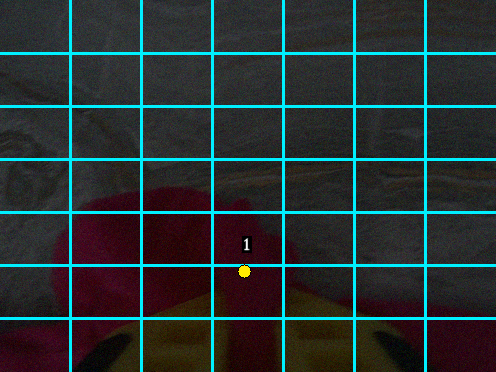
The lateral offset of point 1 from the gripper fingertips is 0.2 cm left.
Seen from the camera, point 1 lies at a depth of 7.6 cm.
